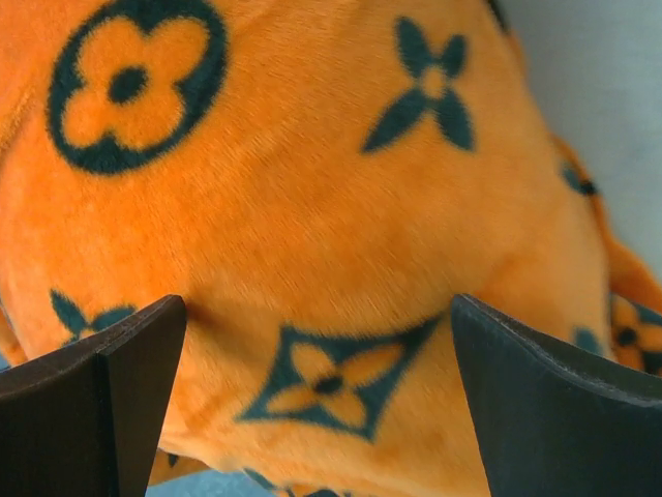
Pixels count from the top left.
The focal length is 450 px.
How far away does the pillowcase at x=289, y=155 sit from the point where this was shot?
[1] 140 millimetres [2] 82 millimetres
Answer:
[1] 140 millimetres
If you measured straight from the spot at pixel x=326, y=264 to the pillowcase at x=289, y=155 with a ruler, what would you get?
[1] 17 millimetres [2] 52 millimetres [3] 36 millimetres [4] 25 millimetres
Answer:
[3] 36 millimetres
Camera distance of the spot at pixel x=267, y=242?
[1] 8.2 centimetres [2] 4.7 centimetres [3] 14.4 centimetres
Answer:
[3] 14.4 centimetres
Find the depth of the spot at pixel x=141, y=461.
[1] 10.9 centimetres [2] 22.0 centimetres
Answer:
[1] 10.9 centimetres
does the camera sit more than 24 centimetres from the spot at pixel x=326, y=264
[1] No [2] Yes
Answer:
[1] No
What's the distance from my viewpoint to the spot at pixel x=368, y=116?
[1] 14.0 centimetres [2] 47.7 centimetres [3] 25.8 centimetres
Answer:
[1] 14.0 centimetres
